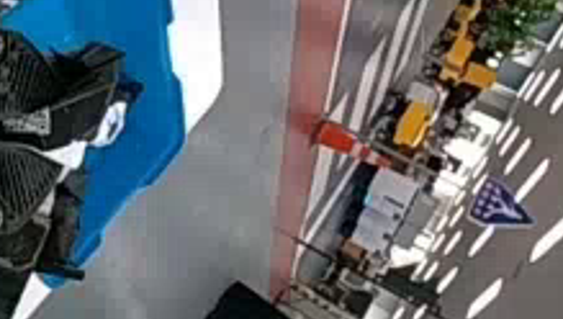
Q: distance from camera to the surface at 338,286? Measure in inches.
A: 317.4 in, roughly.
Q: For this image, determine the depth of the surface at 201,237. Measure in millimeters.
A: It's 3691 mm away.
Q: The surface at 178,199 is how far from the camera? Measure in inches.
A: Estimated at 119.7 in.
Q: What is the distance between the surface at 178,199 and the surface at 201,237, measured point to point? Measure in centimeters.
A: approx 71.8 cm
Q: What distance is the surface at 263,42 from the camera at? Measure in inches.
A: Maybe 121.3 in.
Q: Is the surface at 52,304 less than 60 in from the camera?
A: No
